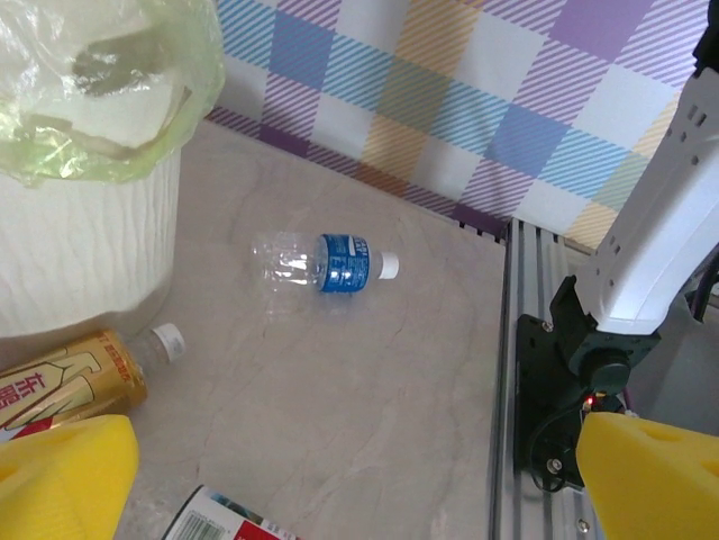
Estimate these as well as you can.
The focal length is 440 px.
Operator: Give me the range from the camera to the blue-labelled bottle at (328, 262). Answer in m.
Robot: About 0.455 m.
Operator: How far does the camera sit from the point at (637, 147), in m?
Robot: 0.597 m, roughly.
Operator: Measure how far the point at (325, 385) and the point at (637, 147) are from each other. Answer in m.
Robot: 0.529 m
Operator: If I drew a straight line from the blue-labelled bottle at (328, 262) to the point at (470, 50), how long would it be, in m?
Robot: About 0.355 m, straight-line.
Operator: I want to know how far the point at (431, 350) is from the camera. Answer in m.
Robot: The camera is 0.484 m from the point at (431, 350).
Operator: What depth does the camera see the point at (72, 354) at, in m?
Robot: I'd say 0.311 m.
